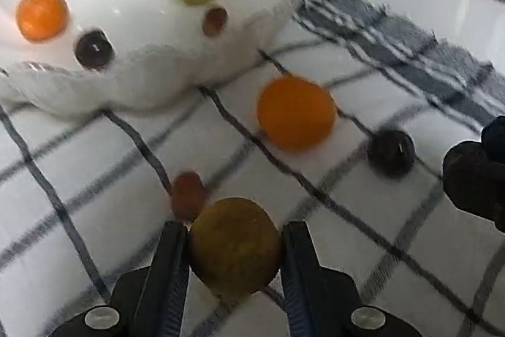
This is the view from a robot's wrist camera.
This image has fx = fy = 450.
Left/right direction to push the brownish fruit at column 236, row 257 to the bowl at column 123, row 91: left.
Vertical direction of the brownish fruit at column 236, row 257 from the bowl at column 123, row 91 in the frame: down
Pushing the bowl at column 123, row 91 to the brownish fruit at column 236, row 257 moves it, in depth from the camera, closer
